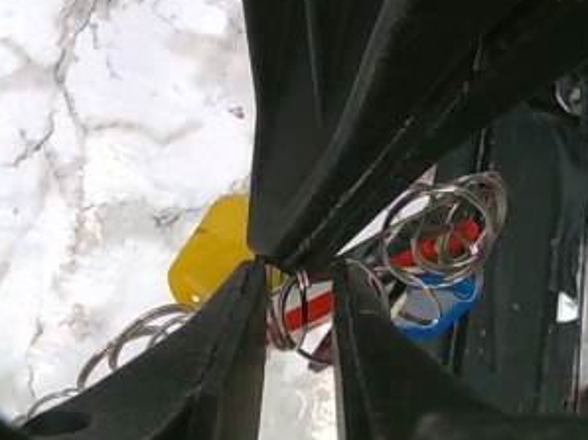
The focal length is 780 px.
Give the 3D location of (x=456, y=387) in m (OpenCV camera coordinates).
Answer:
(0.019, 0.019, 0.088)

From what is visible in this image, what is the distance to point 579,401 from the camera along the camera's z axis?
0.373 meters

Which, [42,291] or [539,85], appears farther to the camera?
[42,291]

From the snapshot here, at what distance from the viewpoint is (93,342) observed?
1.103 ft

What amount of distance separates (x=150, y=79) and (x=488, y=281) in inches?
7.85

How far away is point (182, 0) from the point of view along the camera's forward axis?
1.361 feet

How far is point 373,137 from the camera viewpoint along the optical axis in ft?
0.383

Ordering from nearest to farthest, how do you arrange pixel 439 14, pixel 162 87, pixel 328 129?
pixel 439 14, pixel 328 129, pixel 162 87

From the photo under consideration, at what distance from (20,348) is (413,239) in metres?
0.206

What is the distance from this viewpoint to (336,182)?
12.6cm

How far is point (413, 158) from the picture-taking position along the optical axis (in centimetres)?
12.4

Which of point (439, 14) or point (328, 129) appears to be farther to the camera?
point (328, 129)

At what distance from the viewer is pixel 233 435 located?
0.098 meters

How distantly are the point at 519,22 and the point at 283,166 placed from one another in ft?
0.174

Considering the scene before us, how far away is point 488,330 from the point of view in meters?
0.381

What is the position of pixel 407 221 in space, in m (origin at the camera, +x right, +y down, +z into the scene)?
(0.028, 0.000, 0.188)

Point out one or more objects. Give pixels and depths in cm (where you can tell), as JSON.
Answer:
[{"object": "blue-headed key", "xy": [441, 300], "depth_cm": 19.9}, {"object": "yellow-headed key", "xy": [212, 261]}]

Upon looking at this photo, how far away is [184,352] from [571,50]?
66 millimetres
